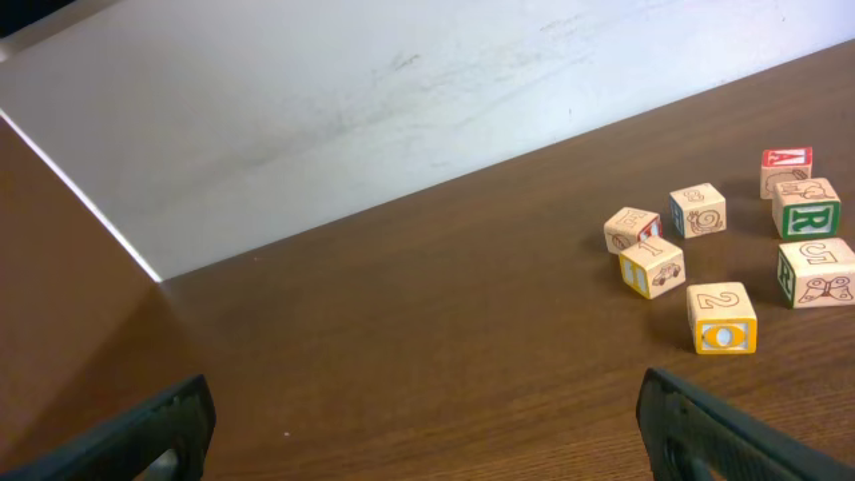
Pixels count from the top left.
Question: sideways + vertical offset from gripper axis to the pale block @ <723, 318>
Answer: 6.6in to the right, 2.9in down.

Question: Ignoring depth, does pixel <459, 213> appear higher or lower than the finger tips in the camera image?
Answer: Higher.

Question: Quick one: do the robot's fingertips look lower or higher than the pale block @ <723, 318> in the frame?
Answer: Lower.

